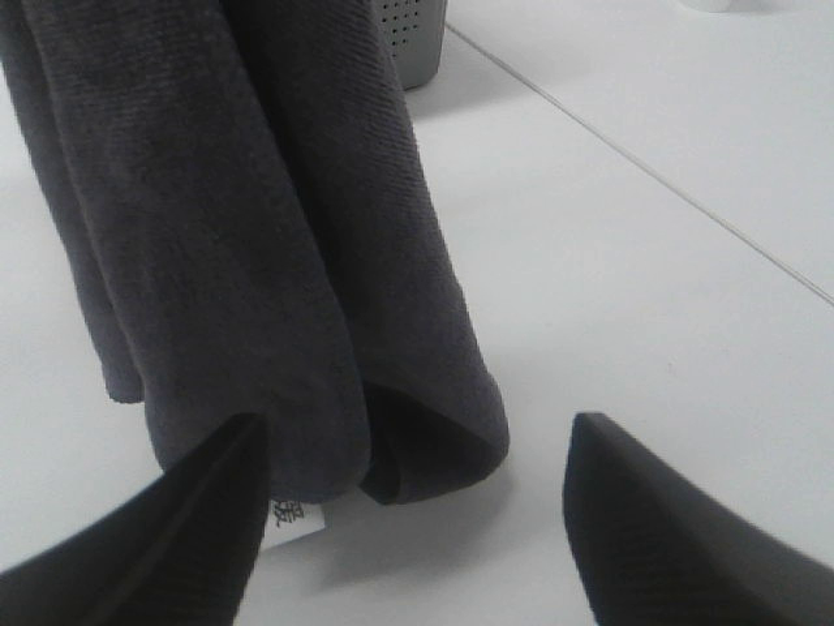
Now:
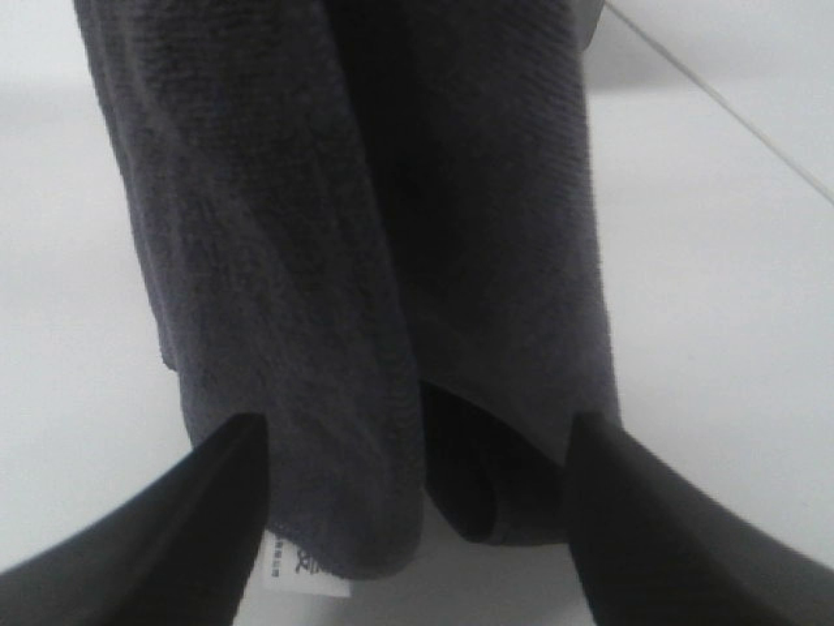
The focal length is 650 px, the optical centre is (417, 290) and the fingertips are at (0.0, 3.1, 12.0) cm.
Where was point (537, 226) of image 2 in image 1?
[389, 226]
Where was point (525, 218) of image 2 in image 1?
[379, 221]
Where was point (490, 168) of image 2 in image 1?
[350, 191]
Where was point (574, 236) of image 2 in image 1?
[416, 231]
